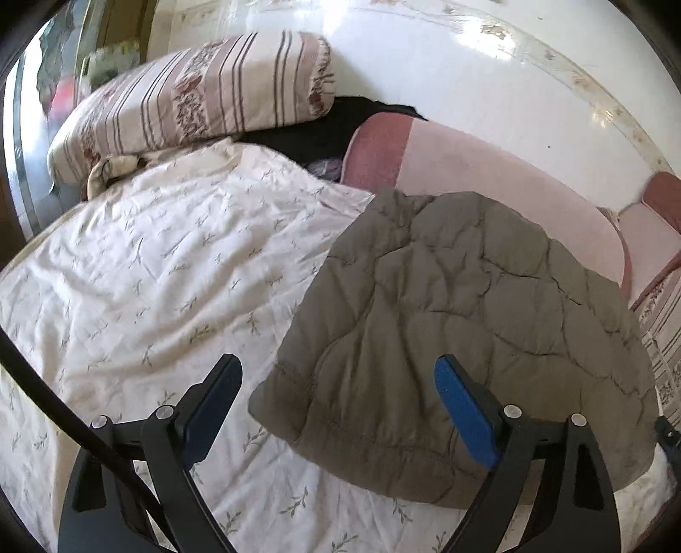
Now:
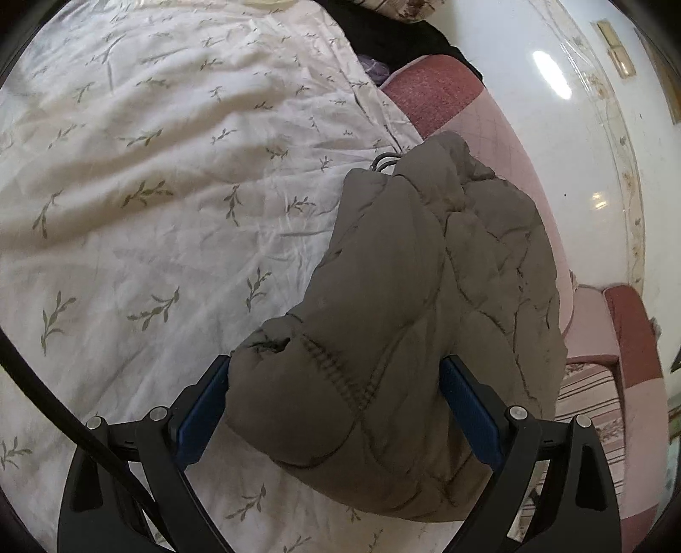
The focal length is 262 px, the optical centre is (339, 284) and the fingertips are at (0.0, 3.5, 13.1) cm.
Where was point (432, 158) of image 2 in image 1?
[355, 227]
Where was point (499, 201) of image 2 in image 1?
[441, 216]
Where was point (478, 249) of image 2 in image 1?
[416, 266]
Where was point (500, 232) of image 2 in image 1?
[451, 239]
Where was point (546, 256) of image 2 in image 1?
[511, 226]
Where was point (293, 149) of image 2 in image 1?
[285, 271]
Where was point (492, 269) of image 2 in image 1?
[434, 274]
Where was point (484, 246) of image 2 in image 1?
[423, 261]
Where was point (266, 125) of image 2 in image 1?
[261, 264]
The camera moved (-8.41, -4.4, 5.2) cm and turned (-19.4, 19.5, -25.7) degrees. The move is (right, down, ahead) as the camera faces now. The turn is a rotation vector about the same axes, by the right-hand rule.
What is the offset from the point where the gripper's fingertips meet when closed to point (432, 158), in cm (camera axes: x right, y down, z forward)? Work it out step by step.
In image 1: (355, 227)
Lens distortion: too large to triangulate
Estimated depth ≈ 15.3 cm
Right of the camera ≈ 6.2 cm
Down from the camera ≈ -8.4 cm
Offset = (right, down, depth) − fingertips = (6.2, -8.4, 15.3) − (0.0, 3.5, 13.1) = (6.2, -11.9, 2.2) cm
Would closing now pinch that exact spot? no
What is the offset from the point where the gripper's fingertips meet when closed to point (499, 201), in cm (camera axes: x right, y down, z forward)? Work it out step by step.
In image 1: (441, 216)
Lens distortion: too large to triangulate
Estimated depth ≈ 19.1 cm
Right of the camera ≈ 14.1 cm
Down from the camera ≈ -7.2 cm
Offset = (right, down, depth) − fingertips = (14.1, -7.2, 19.1) − (0.0, 3.5, 13.1) = (14.1, -10.7, 6.0) cm
Would closing now pinch that exact spot? no
